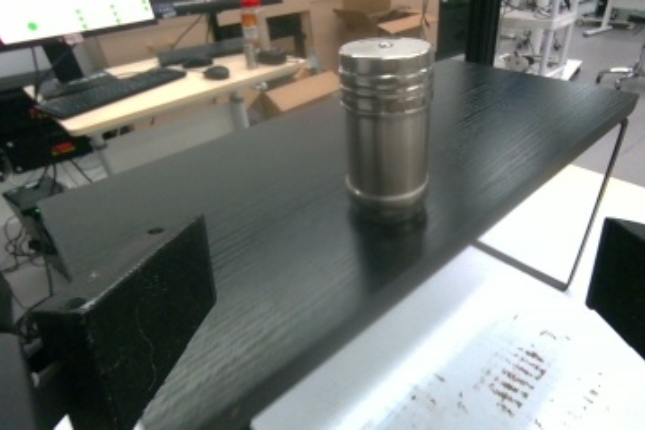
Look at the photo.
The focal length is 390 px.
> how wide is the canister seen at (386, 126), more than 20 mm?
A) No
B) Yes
B) Yes
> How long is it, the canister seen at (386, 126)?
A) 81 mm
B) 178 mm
A) 81 mm
